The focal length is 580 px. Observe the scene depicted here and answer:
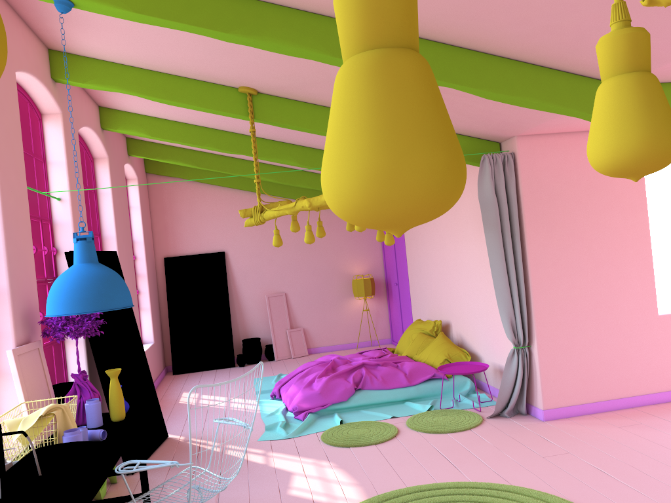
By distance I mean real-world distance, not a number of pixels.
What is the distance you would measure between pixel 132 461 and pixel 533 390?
4.23 m

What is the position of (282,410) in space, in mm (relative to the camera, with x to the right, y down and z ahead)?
(-652, 1890, 7184)

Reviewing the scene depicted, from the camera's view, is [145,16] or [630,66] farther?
[145,16]

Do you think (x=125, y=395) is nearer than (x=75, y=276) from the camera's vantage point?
No

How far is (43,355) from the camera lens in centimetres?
433

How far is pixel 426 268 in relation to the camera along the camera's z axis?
9215 mm

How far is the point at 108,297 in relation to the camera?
11.6 ft

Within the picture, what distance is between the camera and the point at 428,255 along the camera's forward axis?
9.03 m

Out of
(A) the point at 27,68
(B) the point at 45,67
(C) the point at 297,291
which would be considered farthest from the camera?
(C) the point at 297,291

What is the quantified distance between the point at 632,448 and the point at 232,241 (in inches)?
320

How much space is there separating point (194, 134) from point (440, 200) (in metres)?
7.74

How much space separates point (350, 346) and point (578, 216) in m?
6.50

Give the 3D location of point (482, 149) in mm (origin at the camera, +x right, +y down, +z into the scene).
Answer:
(1576, -1170, 6225)

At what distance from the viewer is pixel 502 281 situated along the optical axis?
6.00 metres

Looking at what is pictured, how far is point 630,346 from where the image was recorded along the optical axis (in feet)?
20.0

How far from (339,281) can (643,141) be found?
11.1m

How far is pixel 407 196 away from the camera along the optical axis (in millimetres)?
364

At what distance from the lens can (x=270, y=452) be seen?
5.82 meters

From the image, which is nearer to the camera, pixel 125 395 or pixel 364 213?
pixel 364 213

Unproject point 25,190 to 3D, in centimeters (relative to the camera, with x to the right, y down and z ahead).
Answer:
(-242, -53, 454)

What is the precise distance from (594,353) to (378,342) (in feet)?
18.4

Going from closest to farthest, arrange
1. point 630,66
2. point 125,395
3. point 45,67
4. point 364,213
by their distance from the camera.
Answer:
point 364,213
point 630,66
point 45,67
point 125,395

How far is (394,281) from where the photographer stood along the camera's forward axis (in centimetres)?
1129
